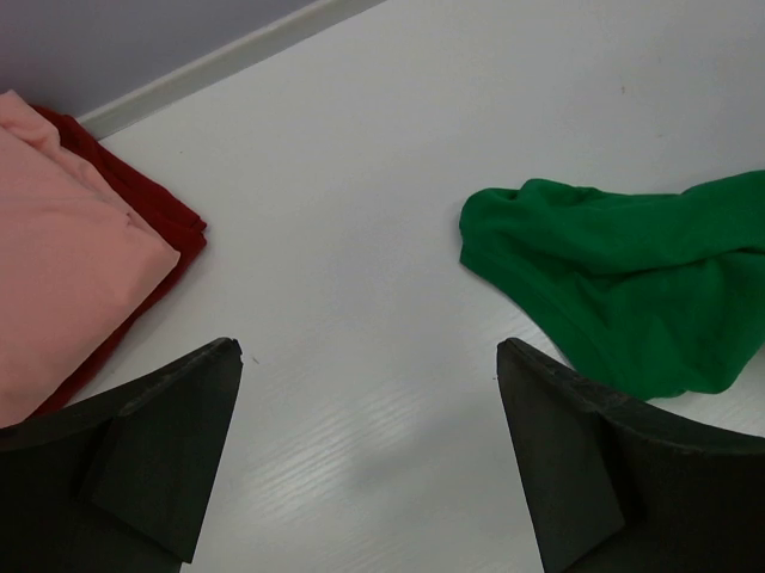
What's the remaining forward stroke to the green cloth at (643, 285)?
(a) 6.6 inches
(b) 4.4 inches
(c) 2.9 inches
b
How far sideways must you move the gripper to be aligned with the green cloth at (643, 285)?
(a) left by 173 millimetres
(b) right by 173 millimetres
b
